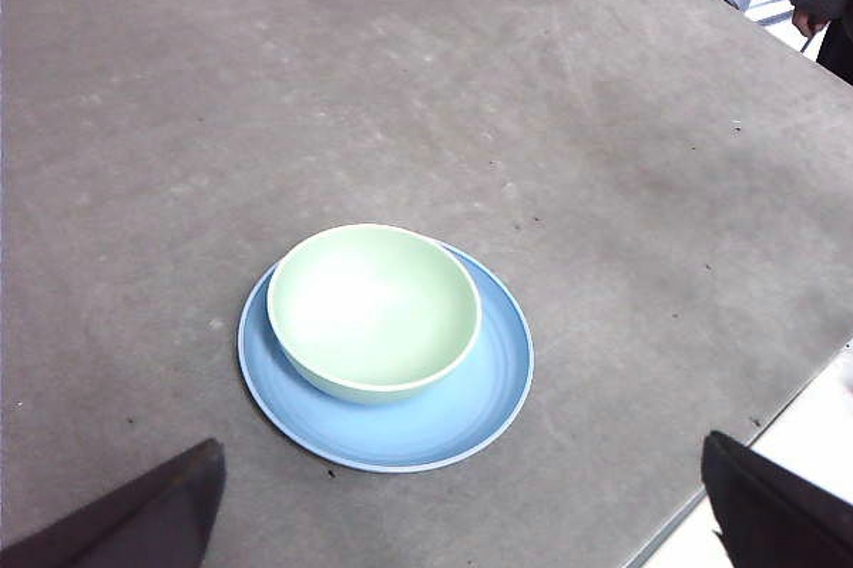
Q: Tell me how much farther the gripper must advance to line up with the bowl near [373, 305]. I need it in inches. Round it. Just the number.
A: 14
Q: How much space is there between your fingertips and the plate near [484, 385] (inches)? Round it. Just the number.
A: 13
Q: The bowl near [373, 305] is to the right of the end effector, true? Yes or no?
A: No.
